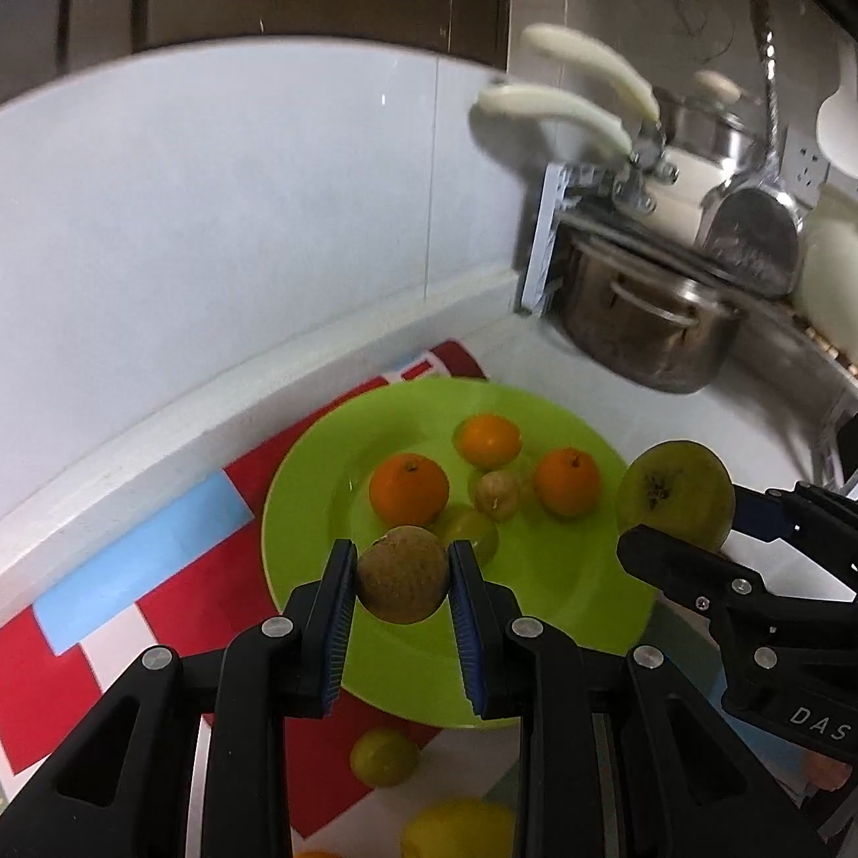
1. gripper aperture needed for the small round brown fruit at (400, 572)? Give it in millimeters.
25 mm.
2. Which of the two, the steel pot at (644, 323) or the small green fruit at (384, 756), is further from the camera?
The steel pot.
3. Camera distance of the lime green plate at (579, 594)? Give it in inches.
7 in.
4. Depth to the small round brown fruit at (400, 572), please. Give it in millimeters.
103 mm.
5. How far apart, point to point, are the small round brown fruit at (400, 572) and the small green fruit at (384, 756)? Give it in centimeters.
9 cm.
